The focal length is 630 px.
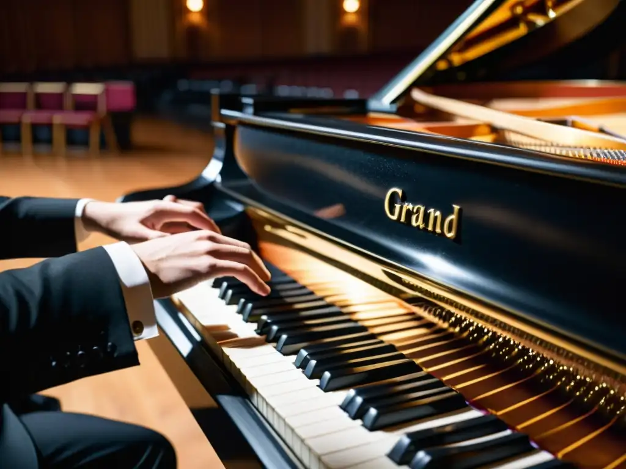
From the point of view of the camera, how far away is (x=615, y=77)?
8.45 feet

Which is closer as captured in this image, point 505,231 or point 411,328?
point 505,231

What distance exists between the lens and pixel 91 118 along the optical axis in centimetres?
912

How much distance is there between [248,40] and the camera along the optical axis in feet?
57.3

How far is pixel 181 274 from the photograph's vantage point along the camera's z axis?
41.1 inches

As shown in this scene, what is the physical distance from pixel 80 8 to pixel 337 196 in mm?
17791

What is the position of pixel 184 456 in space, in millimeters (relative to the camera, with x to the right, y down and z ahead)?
(-448, 777, 2201)

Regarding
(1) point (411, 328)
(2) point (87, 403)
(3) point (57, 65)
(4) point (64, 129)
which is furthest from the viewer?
(3) point (57, 65)

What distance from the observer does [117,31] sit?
17.3 metres

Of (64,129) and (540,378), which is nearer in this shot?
(540,378)

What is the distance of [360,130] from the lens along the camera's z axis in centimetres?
134

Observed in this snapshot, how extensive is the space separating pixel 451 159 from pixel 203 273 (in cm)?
47

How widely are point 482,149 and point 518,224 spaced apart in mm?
140

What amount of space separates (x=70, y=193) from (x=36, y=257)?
16.0 feet

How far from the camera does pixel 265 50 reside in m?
17.5

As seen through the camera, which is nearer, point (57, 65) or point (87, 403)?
point (87, 403)

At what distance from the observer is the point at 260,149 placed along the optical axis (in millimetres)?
1807

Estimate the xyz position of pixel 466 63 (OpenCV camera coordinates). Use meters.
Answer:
(0.56, -0.63, 2.30)

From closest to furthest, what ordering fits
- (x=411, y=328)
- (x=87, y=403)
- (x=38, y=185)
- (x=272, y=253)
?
1. (x=411, y=328)
2. (x=272, y=253)
3. (x=87, y=403)
4. (x=38, y=185)

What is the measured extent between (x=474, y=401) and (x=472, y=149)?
41 cm

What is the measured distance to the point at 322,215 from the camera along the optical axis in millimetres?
1503

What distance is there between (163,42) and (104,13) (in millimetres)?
1825

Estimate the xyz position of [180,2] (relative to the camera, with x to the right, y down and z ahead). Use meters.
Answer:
(-3.59, -6.26, 17.00)
